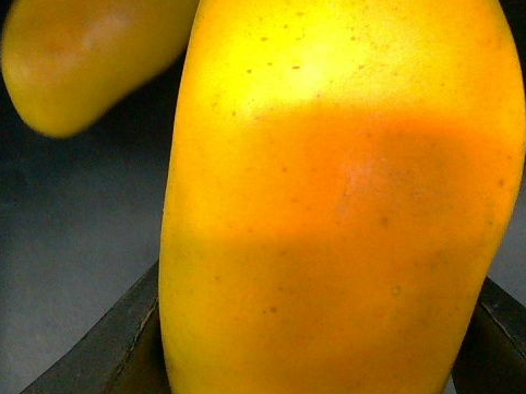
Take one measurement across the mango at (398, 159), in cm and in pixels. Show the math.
True span ≈ 5.5 cm
Opposite edges: (170, 159), (523, 159)
Span in the image = 523 - 170 = 353 px
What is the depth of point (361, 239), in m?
0.061
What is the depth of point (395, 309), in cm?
6.3
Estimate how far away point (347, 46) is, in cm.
6.0
